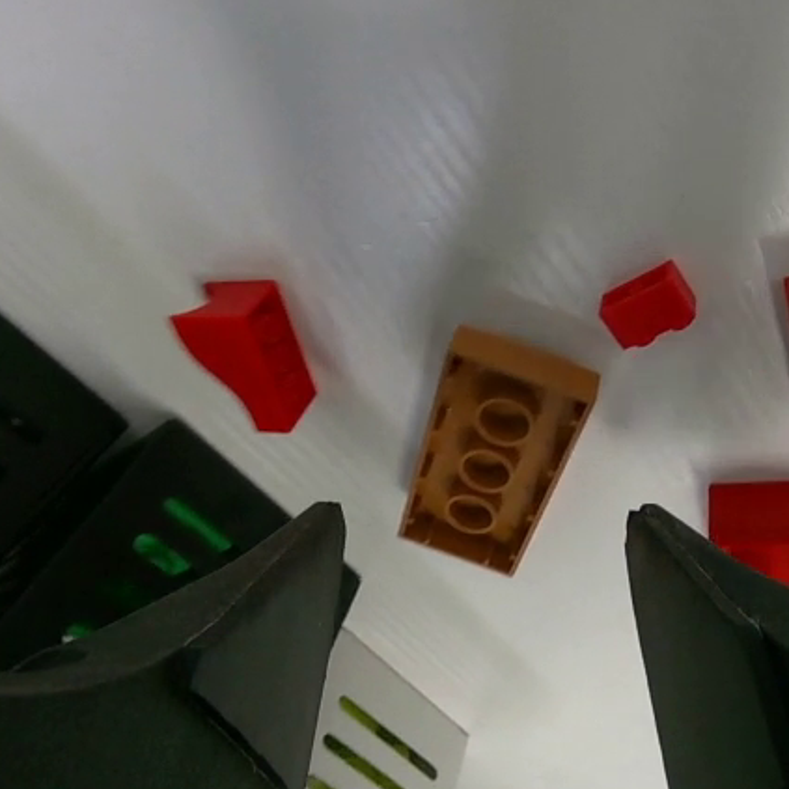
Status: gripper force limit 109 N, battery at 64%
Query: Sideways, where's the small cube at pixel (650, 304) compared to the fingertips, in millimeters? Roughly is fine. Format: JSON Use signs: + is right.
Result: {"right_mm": 32}
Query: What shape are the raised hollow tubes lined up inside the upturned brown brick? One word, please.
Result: Rings
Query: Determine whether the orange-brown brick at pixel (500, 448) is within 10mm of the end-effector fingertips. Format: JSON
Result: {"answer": false}
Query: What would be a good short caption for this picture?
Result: Toy bricks scattered on a white surface
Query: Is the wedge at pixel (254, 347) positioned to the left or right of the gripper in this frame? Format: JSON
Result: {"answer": "left"}
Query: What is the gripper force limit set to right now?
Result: The gripper force limit is set to 109 N.
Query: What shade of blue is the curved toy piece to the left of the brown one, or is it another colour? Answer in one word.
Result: Red
